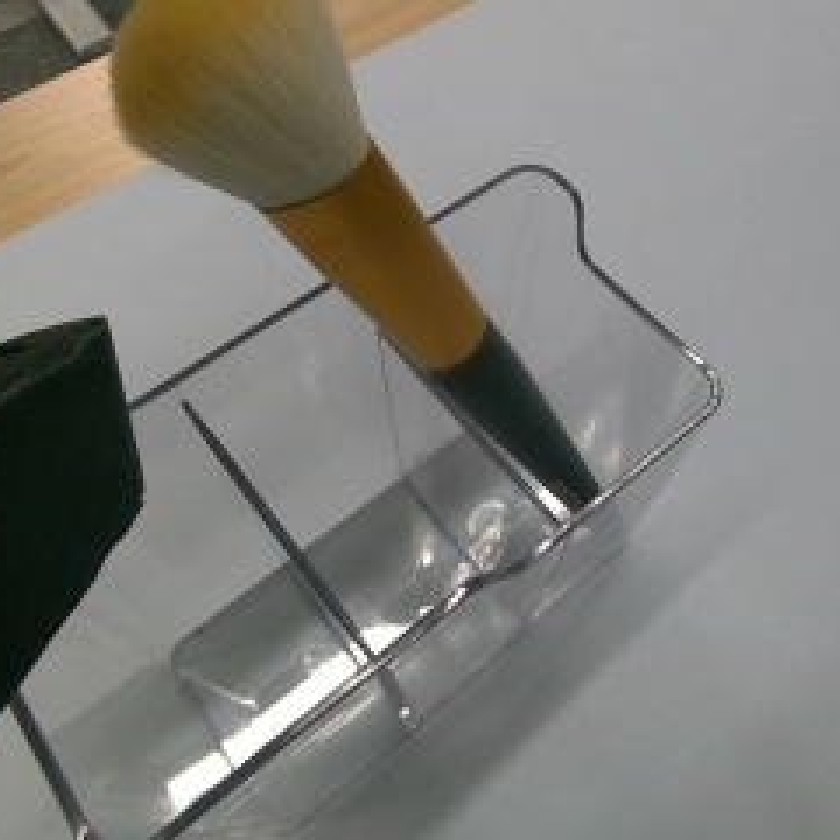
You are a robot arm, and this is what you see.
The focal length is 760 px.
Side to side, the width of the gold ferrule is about 1.8 cm.
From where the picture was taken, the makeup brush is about 9.1 cm away.
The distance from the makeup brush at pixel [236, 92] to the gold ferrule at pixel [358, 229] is 3.0 cm.
